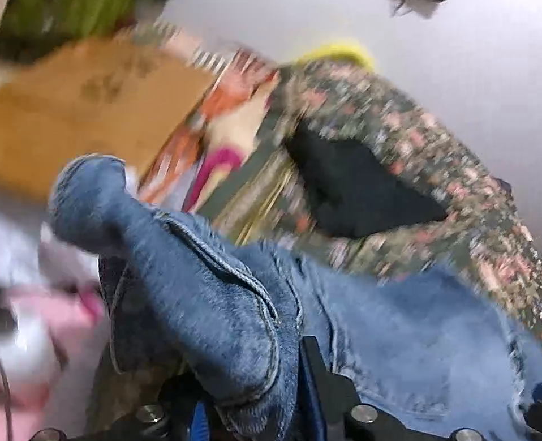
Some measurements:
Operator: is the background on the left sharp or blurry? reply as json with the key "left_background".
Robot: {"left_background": "blurry"}
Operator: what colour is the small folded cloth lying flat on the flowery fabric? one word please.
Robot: black
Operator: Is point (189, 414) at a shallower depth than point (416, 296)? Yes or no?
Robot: Yes
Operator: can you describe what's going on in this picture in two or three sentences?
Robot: a pair of denim jeans is bunched up close to the camera, with part of it spread out over a floral fabric. a dark piece of cloth lies on the fabric behind it, and there's a pile of colourful items and a brown cardboard-like surface off to the left. a plain pale wall is in the background.
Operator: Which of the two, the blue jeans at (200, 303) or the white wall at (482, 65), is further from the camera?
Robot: The white wall
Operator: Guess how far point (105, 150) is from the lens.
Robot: 422 mm
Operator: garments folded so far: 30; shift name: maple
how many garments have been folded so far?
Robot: 30 garments have been folded so far.
